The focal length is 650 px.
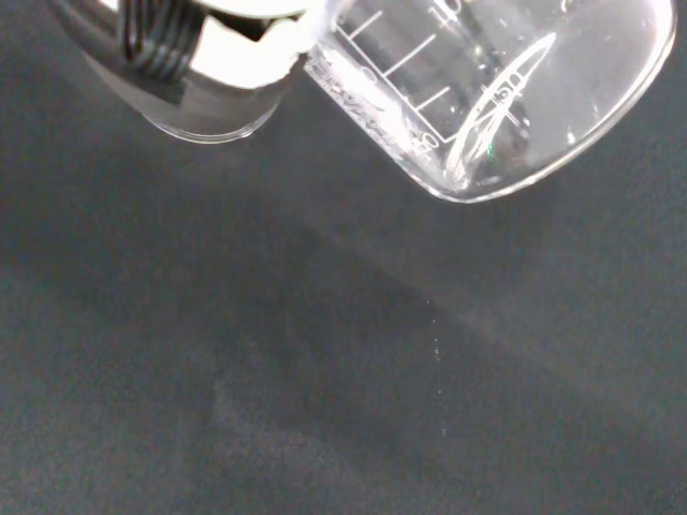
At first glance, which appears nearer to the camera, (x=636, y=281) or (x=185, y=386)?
(x=185, y=386)

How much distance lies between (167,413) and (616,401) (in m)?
0.185

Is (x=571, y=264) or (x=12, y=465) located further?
(x=571, y=264)

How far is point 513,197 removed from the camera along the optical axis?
0.952ft

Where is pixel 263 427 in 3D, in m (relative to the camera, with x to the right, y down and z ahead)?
(-0.031, 0.063, 0.242)

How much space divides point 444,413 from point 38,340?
0.153 meters

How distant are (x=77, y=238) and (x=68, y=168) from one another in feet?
0.088

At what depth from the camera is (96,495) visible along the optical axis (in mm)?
224

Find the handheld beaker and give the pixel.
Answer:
(505, 96)

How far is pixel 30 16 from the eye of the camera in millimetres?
252

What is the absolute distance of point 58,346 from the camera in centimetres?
23.0

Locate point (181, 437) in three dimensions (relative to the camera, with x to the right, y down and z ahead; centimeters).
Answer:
(-5.8, 6.4, 23.4)

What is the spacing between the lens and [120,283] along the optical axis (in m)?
0.240

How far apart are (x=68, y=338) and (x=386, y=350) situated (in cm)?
11.8

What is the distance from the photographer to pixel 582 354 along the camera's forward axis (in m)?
0.283

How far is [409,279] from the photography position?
0.884 ft

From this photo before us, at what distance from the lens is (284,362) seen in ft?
0.818

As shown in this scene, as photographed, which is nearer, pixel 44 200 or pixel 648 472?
pixel 44 200
